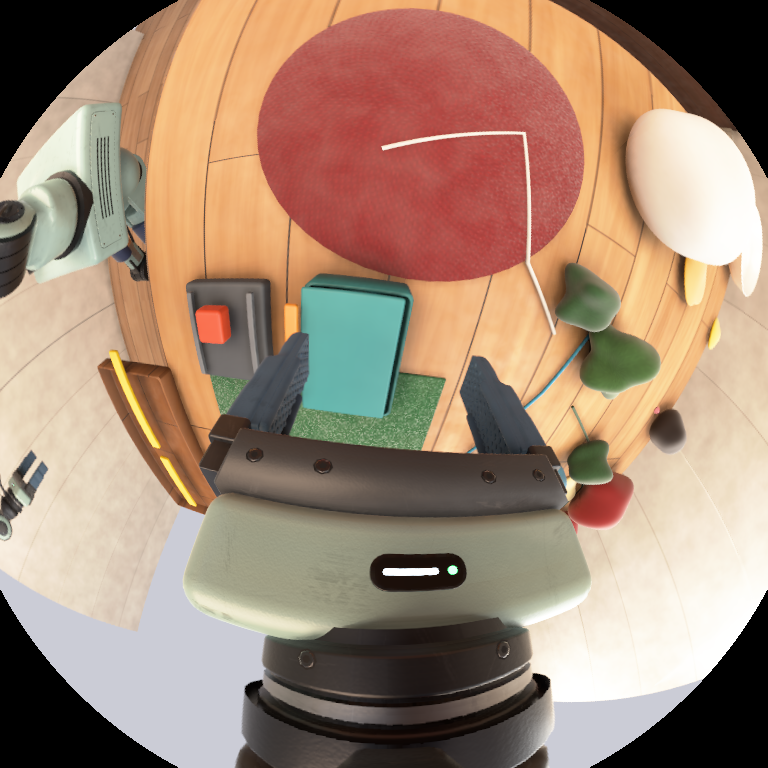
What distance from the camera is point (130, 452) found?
1.183 meters

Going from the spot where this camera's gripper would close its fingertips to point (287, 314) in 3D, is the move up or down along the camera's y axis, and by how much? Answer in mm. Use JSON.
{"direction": "up", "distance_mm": 56}

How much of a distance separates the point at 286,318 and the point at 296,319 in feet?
0.034

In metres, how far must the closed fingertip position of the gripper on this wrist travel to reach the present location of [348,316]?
0.116

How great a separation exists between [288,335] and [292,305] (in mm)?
32

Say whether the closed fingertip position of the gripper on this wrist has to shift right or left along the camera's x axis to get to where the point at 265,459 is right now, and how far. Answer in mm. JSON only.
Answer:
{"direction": "left", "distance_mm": 32}

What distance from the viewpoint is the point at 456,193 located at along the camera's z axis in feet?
0.722

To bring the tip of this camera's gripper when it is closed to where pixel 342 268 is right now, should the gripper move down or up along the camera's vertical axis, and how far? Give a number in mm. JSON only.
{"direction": "up", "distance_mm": 119}

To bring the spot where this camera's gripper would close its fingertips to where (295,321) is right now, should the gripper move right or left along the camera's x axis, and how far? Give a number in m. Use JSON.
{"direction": "left", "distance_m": 0.090}

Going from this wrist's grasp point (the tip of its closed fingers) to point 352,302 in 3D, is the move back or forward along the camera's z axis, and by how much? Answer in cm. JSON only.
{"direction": "forward", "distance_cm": 8.8}

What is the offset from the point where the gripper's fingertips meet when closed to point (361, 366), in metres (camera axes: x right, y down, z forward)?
(-0.027, -0.007, 0.128)

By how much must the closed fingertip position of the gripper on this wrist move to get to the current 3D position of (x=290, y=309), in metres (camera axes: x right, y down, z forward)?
(-0.093, -0.060, 0.081)

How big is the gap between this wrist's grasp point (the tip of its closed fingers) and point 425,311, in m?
0.177

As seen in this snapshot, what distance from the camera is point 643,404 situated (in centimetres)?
40.1

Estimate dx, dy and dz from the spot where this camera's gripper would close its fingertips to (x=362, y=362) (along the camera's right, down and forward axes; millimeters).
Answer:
(-26, -11, 125)

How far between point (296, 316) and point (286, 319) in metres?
0.011

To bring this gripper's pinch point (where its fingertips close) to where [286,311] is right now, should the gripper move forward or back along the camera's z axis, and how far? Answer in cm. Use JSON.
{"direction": "forward", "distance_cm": 8.2}

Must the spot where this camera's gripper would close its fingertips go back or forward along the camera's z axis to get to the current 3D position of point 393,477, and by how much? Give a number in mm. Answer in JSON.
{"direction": "back", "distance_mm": 93}

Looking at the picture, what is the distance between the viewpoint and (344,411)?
31.8cm

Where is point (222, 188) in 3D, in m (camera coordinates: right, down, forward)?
(-0.190, -0.230, 0.207)
